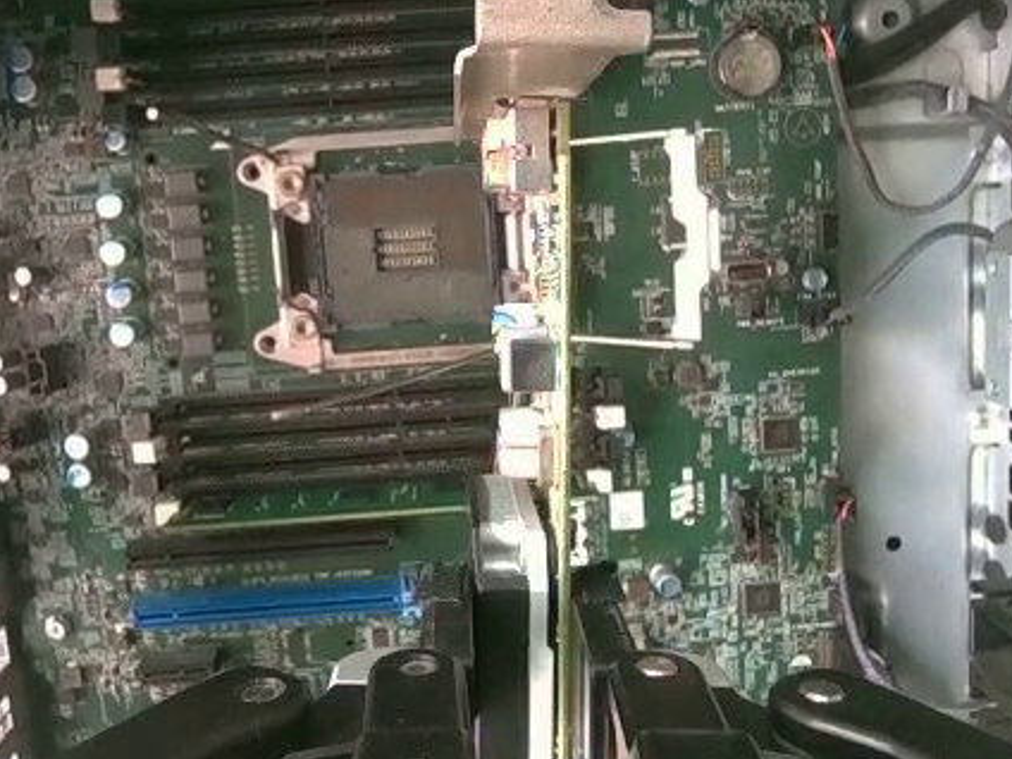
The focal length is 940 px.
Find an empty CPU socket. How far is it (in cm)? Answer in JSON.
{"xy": [390, 244], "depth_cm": 30.4}
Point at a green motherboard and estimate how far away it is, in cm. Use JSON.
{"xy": [712, 375], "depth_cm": 31.5}
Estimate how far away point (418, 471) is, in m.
0.31
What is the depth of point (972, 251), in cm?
32.9
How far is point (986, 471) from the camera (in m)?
0.34
